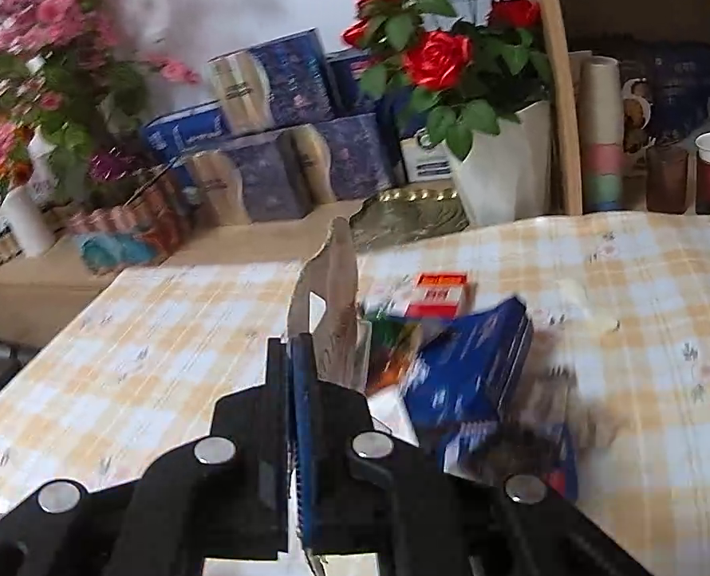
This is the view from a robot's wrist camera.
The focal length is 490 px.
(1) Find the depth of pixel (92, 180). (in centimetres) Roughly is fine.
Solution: 105
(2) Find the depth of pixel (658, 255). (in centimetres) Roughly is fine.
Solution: 51
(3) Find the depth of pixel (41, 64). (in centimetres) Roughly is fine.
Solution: 90
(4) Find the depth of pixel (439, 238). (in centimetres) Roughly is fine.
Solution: 67
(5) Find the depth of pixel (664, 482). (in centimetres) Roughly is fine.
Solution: 30
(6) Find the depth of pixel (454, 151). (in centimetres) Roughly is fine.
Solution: 53
